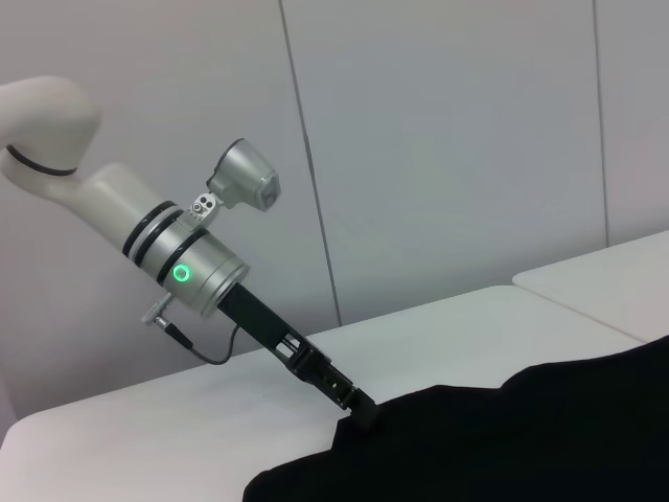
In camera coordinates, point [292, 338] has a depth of 488 mm.
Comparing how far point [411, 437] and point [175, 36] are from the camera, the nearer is point [411, 437].
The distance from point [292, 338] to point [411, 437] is 121 mm.
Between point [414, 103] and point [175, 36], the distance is 294 mm.
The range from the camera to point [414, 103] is 796 mm.
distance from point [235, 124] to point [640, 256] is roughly 533 mm
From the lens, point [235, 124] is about 754 mm away.
